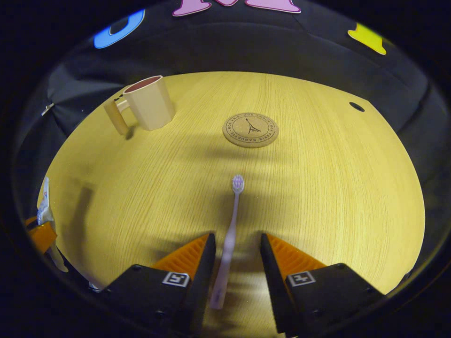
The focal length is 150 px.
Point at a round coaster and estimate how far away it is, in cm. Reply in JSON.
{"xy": [251, 130], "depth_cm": 24.2}
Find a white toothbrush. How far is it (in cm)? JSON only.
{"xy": [224, 265], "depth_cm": 13.3}
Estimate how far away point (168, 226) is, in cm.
16.2
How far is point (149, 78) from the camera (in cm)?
20.2
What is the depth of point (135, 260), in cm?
13.2
